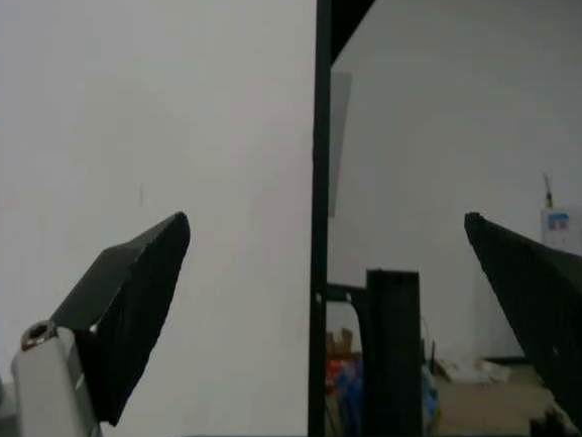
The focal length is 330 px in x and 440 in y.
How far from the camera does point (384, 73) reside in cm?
227.3

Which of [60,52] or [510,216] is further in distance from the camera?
[510,216]

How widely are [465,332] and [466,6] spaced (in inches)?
72.69

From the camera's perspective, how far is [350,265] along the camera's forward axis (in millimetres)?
2171

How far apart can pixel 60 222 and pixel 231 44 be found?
0.965 ft

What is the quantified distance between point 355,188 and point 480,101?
115.7 cm

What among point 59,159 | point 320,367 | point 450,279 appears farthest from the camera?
point 450,279

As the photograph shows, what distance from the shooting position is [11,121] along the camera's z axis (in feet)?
1.327

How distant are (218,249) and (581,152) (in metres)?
3.268

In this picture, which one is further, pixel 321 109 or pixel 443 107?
pixel 443 107

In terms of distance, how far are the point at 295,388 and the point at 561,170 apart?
300.5cm

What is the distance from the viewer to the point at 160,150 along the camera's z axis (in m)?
0.449

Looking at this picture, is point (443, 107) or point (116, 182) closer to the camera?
point (116, 182)

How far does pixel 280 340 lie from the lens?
0.475 m

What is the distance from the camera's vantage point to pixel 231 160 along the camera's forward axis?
0.475 m

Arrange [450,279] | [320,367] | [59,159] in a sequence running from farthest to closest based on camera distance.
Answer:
1. [450,279]
2. [320,367]
3. [59,159]

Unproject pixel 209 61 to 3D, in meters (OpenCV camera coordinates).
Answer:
(-0.119, -0.172, 0.476)

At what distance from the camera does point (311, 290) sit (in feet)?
1.613

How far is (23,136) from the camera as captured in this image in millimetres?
407

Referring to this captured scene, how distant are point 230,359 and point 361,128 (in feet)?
6.504

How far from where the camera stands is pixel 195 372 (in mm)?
439

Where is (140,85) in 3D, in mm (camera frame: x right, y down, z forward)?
(-207, -138, 449)

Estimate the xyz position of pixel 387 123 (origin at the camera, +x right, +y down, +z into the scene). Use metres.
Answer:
(0.682, -0.499, 2.286)
